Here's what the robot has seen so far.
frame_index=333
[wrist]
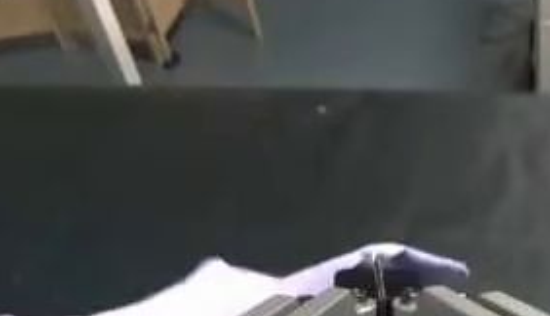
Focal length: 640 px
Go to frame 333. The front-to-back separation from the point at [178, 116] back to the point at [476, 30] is 56.8 inches.
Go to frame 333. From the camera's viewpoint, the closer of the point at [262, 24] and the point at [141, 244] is the point at [141, 244].
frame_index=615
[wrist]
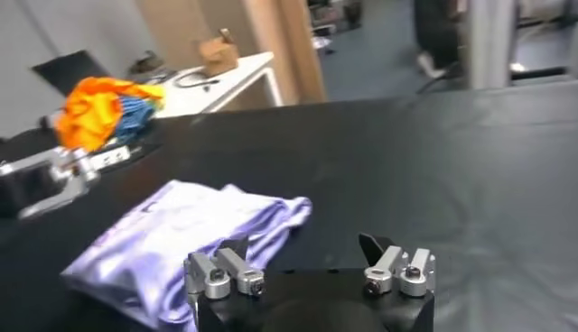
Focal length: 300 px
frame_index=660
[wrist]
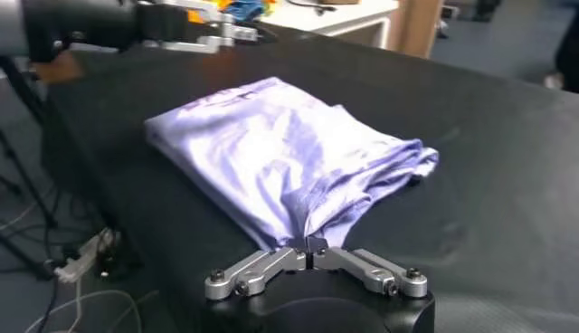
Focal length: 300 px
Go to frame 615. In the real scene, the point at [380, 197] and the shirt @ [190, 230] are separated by 9.5 inches, point to point.
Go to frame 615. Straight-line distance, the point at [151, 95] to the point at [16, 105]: 131.0 inches.
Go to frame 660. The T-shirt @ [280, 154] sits 11.8 inches from the camera.
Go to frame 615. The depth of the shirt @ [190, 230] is 14.2 inches.
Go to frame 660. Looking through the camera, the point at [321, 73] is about 21.9 inches away.
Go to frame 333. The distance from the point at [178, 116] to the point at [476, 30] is 65.3 inches.
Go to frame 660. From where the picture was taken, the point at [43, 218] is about 51.9 inches away.
